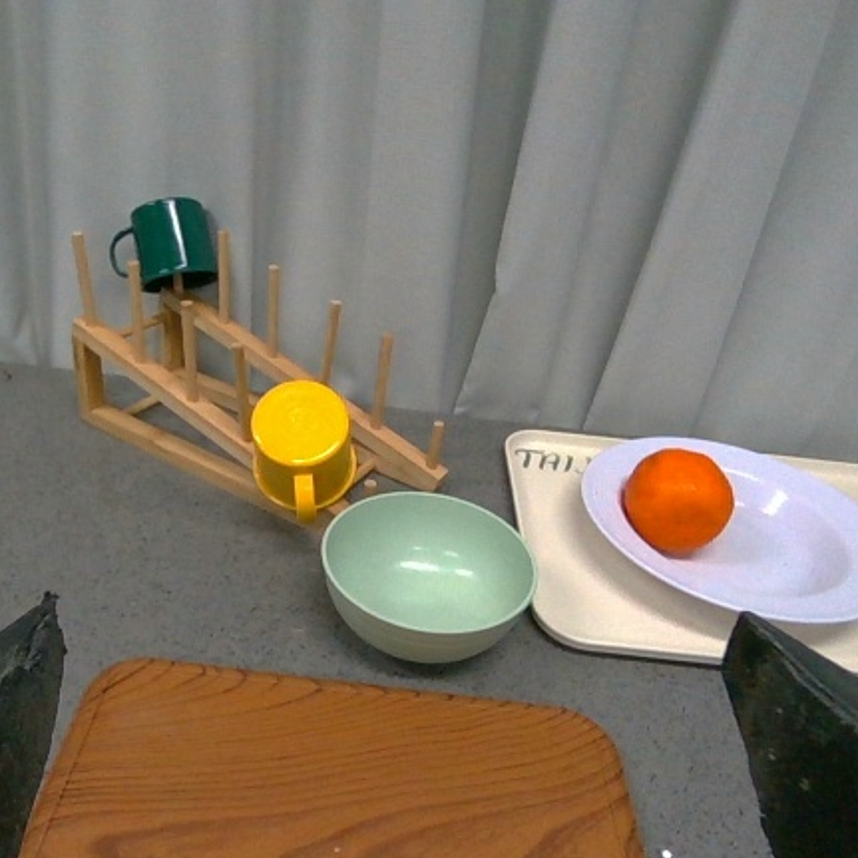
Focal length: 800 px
Prompt: Keeping the tray at (596, 602) where it is, which way must the dark green mug be moved to reach it, right or left?
Response: Right

Prompt: To end up at the dark green mug, should the plate at (799, 556) be nudged left or right?
Response: Left

Prompt: Could you work out how the plate at (799, 556) must move to reach the orange at (679, 498), in terms of the camera's left/right, up/down and forward/back?
Response: Left by 12.1 centimeters, then up by 4.7 centimeters, then back by 5.5 centimeters

Prompt: With an aperture of 4 centimeters, is the gripper too narrow for the orange at (679, 498)?
Response: Yes

Prompt: Vertically in the image, from the dark green mug to the plate at (799, 556): up or down?
Response: Down

Prompt: Tell me whether the tray at (596, 602) needs to go down or up in the image to reach the dark green mug.
Response: Up

